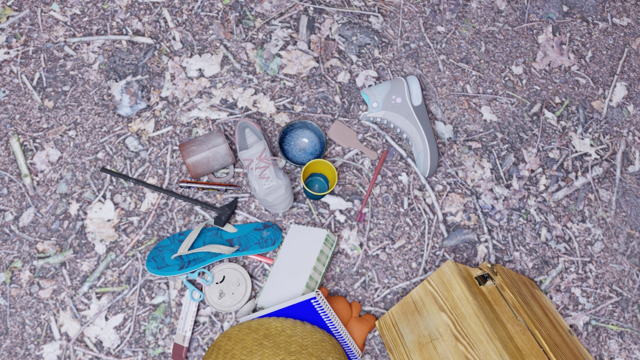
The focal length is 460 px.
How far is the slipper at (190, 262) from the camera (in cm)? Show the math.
Edges: (145, 263), (279, 228)
True size parallel to the image plane ≈ 30.1 cm
Apparent size = sqrt((279 - 145)^2 + (263 - 228)^2) = 138 px
Depth = focal length * true size / apparent size = 460 * 30.1 / 138 = 100.3 cm
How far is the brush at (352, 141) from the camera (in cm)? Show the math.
Edges: (330, 126), (376, 159)
True size parallel to the image plane ≈ 13.7 cm
Apparent size = sqrt((376 - 330)^2 + (159 - 126)^2) = 57 px
Depth = focal length * true size / apparent size = 460 * 13.7 / 57 = 110.6 cm
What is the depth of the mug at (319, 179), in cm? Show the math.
Edges: (318, 158), (318, 200)
True size parallel to the image plane ≈ 9.3 cm
Apparent size = 200 - 158 = 42 px
Depth = focal length * true size / apparent size = 460 * 9.3 / 42 = 101.9 cm
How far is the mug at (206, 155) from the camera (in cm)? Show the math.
Edges: (204, 134), (223, 182)
True size parallel to the image plane ≈ 11.8 cm
Apparent size = sqrt((223 - 204)^2 + (182 - 134)^2) = 52 px
Depth = focal length * true size / apparent size = 460 * 11.8 / 52 = 104.4 cm
